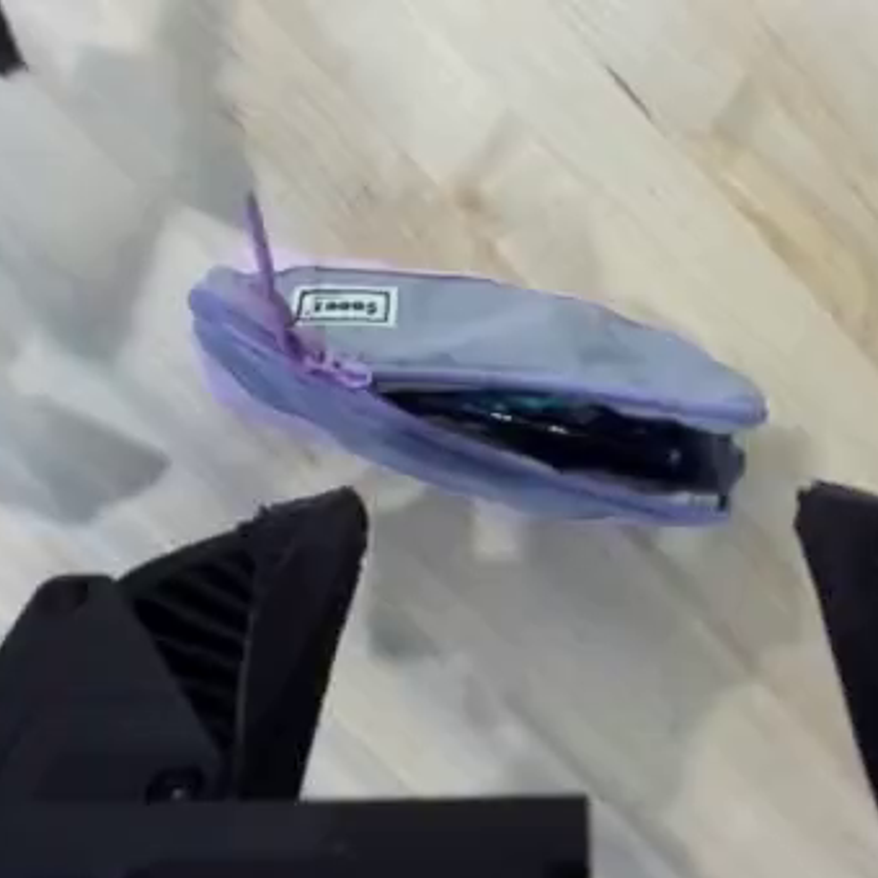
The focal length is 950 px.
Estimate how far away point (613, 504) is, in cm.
35.8
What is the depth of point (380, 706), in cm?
41.7
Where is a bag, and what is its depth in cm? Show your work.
Pixel: (530, 401)
Opposite edges: (189, 298), (741, 461)
Apparent size = √((741 - 189)² + (461 - 298)²) = 576 px
Actual size ≈ 21.9 cm
Depth = focal length · actual size / apparent size = 950 · 21.9 / 576 = 36.1 cm
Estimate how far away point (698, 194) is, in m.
0.421
